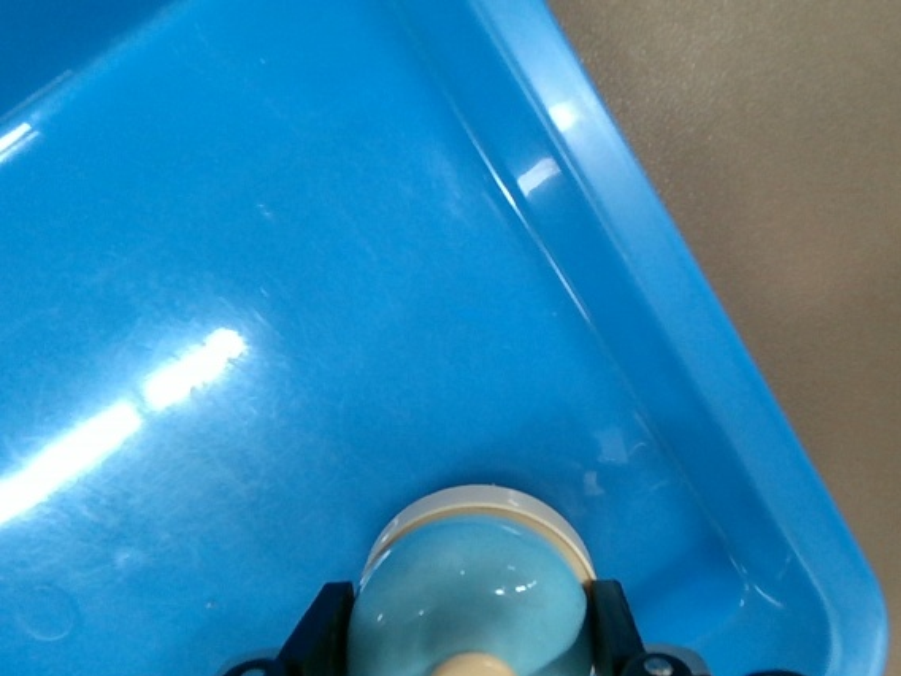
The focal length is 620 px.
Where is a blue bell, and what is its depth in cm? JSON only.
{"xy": [471, 637], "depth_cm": 12.4}
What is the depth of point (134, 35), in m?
0.15
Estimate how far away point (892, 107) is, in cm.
15.8
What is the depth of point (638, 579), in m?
0.17
